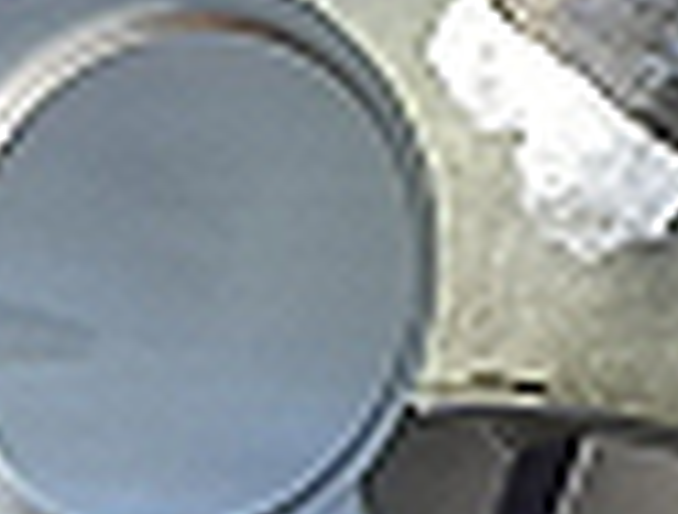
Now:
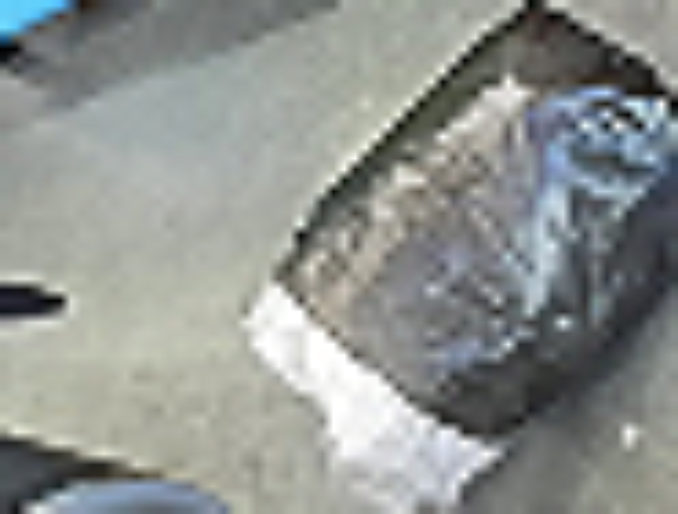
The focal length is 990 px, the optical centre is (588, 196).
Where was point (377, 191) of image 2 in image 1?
out of view
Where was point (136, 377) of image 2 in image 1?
hidden
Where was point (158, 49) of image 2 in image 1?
out of view
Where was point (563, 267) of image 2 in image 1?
out of view
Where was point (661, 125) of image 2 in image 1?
out of view
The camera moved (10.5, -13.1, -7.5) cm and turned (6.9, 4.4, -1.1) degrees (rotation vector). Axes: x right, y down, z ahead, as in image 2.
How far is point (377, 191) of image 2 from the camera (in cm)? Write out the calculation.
In image 1: out of view, so can't triangulate
Depth ≈ 75.3 cm
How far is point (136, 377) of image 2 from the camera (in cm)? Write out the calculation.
In image 1: hidden, so can't triangulate
Depth ≈ 127.5 cm
